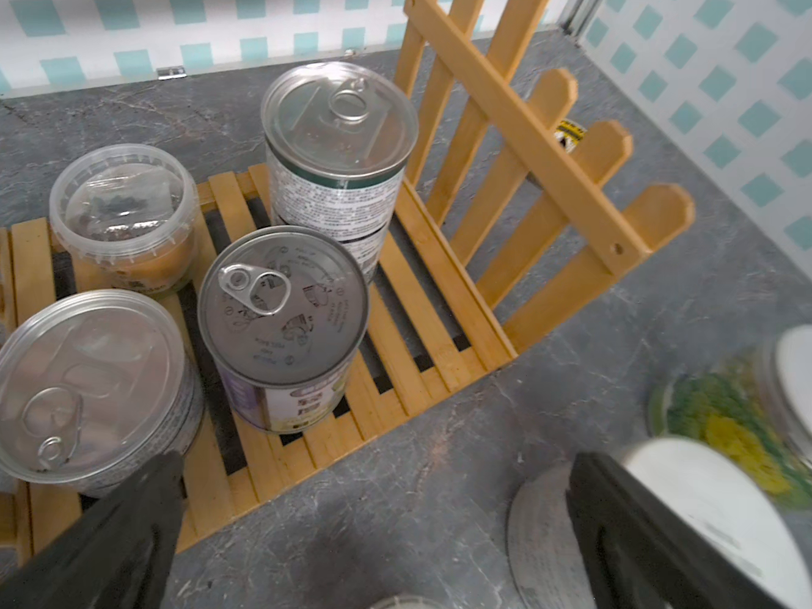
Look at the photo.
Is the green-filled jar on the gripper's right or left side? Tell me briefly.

The answer is right.

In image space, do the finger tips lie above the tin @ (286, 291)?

No.

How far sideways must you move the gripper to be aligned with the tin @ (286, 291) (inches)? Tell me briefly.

Approximately 1.5 inches to the left.

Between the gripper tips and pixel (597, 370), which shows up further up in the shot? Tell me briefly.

In the shot, pixel (597, 370) appears further up.

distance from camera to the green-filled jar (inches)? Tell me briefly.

Looks like 8.3 inches.

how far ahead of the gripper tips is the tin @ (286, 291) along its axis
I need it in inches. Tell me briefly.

The tin @ (286, 291) is 3.7 inches ahead.

